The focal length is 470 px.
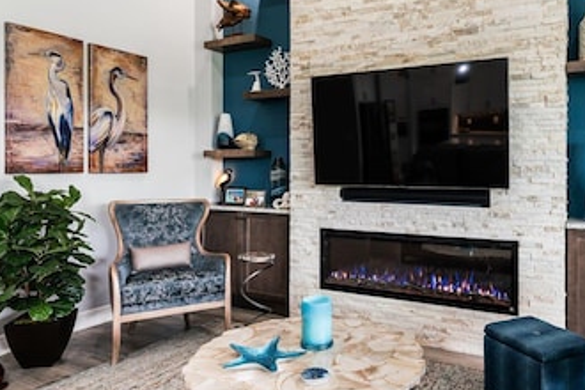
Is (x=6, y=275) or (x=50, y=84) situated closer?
(x=6, y=275)

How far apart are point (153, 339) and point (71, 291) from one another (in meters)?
0.69

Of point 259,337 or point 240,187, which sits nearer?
point 259,337

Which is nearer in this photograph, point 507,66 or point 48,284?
point 507,66

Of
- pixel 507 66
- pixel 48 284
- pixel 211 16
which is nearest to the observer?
pixel 507 66

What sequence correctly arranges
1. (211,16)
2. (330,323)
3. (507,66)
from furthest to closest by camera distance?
(211,16)
(507,66)
(330,323)

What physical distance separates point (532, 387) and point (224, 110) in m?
3.76

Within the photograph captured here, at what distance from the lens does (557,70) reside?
8.98ft

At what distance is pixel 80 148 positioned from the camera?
3.95 metres

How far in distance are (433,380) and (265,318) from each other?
1.70m

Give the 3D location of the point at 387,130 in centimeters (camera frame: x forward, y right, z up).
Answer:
(331, 71, 48)

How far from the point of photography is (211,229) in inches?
177

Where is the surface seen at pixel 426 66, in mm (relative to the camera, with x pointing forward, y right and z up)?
(3079, 939, 896)

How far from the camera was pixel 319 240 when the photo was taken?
12.6 feet

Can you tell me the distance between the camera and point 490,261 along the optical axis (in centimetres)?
309

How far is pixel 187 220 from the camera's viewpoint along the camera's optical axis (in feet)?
13.3

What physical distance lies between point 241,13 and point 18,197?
7.87ft

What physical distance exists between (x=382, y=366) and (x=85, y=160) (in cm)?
303

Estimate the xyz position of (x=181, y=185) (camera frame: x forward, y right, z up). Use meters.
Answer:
(4.79, -1.03, 0.11)

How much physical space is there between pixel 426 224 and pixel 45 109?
9.58 feet

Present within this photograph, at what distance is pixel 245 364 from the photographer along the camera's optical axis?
2.00m

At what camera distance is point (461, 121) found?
298 cm

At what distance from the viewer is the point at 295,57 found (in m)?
3.91
